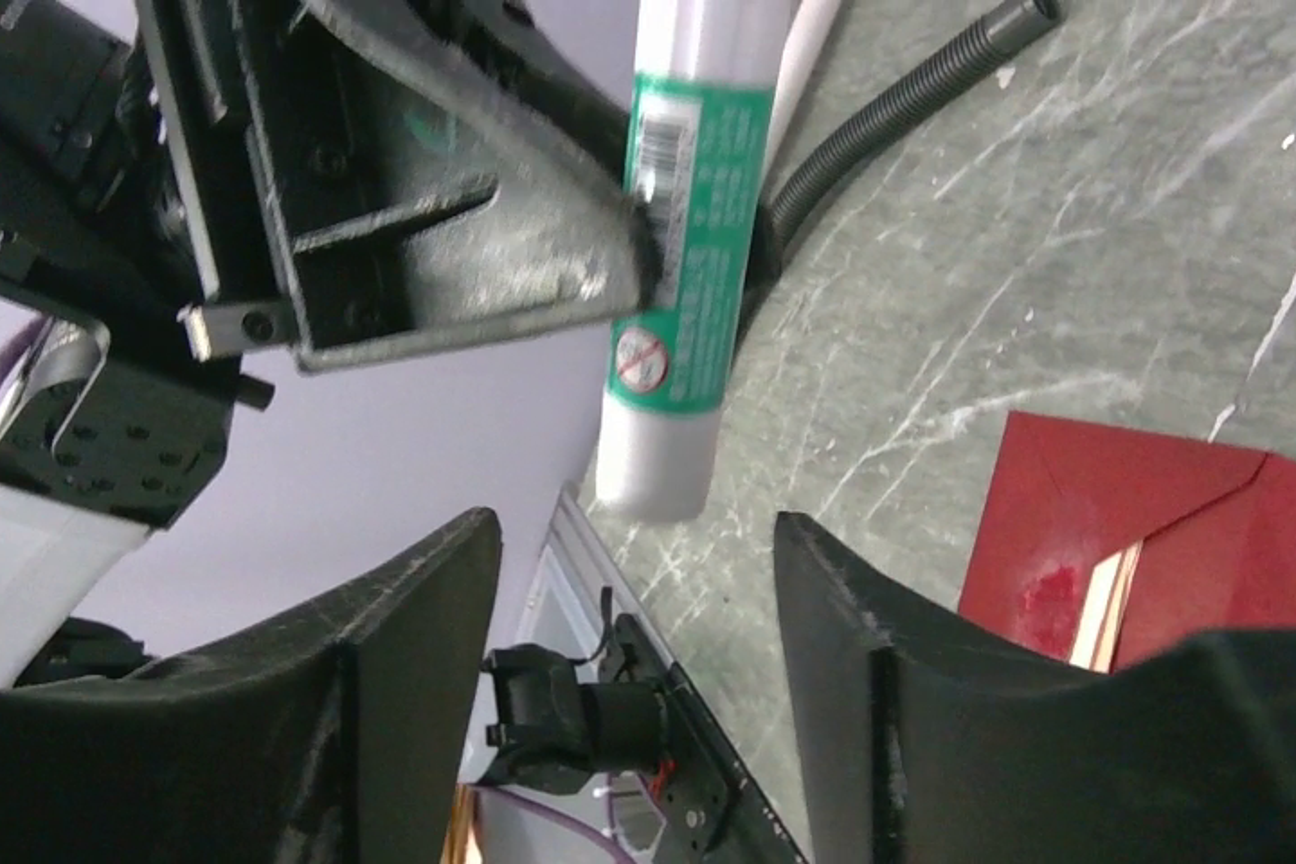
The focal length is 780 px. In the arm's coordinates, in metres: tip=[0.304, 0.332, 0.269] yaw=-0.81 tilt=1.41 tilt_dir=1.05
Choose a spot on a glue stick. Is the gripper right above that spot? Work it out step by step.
Glue stick: pixel (708, 40)
Where the gripper would land: (1285, 619)
Gap right in the picture ≈ 0.063 m (measured parallel to the ground, though from here the point appears left of the landing spot)
Gap up in the picture ≈ 0.050 m
Picture right, in the arm's axes = (cos(yaw), sin(yaw)) = (cos(-0.81), sin(-0.81)) = (0.689, -0.724)
Picture up, in the arm's axes = (-sin(yaw), cos(yaw)) = (0.724, 0.689)
Move = gap right × picture right + gap up × picture up = 0.063 × (0.689, -0.724) + 0.050 × (0.724, 0.689) = (0.080, -0.011) m
Goal = tip + move = (0.304, 0.332) + (0.080, -0.011) = (0.384, 0.321) m
Distance to move = √(0.080² + (-0.011)²) = 0.081 m
Lined up (within 0.02 m)? 0.081 ≥ 0.02, so no
